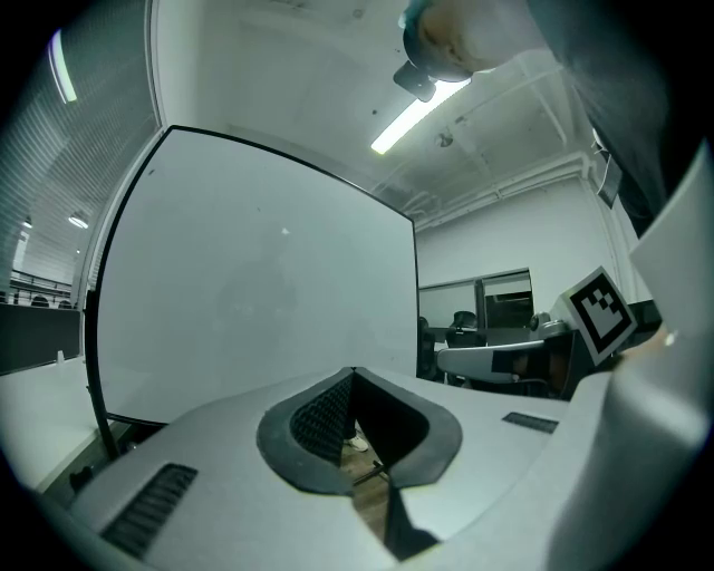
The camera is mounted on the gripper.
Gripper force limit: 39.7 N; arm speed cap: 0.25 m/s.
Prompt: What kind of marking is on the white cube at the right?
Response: A blocky black-and-white square marker pattern

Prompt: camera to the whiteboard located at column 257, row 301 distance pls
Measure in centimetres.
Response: 36.6 centimeters.

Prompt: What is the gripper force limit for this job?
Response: The gripper force limit is 39.7 N.

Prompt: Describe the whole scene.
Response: This is a wide fisheye view of an indoor room, with a large black-framed whiteboard filling much of the left and middle. Gray gripper parts with dark fingers are in the foreground, and a white cube with a black-and-white marker is at the right. A lit ceiling light is overhead, and windows and other furnishings are visible in the background.

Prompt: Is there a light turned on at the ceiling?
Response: Yes, a long bright light is on at the ceiling.

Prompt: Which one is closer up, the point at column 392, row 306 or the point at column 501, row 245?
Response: The point at column 392, row 306.

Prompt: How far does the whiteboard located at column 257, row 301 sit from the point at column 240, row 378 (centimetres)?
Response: 18.6 centimeters.

